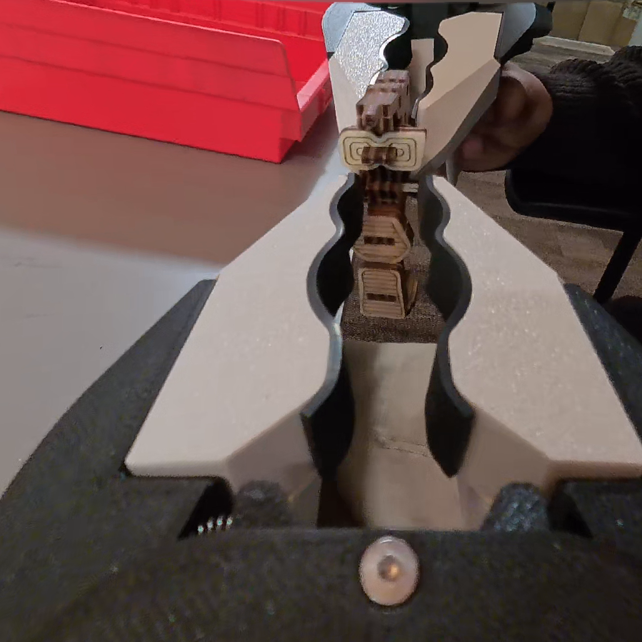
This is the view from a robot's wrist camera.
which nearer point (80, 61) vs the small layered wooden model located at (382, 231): small layered wooden model located at (382, 231)
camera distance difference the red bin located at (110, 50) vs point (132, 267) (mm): 49
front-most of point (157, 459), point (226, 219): point (157, 459)
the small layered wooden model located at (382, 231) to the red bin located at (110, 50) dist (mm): 327
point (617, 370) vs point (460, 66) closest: point (617, 370)
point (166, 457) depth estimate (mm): 73
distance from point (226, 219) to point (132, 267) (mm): 69
